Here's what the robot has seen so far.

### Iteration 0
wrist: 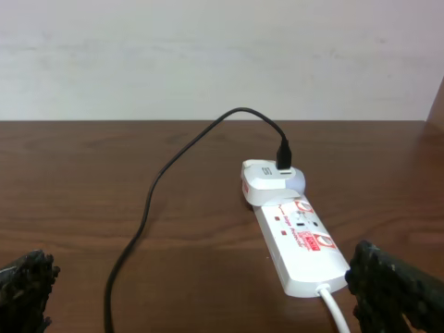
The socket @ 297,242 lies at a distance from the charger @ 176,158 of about 22.5 cm.

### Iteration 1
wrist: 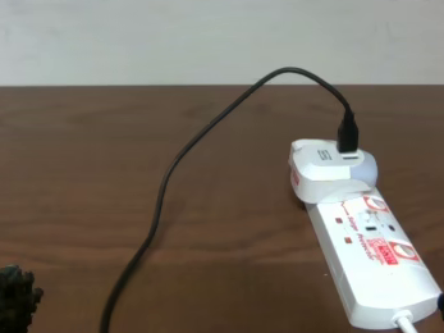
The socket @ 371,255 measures 6.5 cm across.
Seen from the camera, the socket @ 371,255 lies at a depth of 29.3 cm.
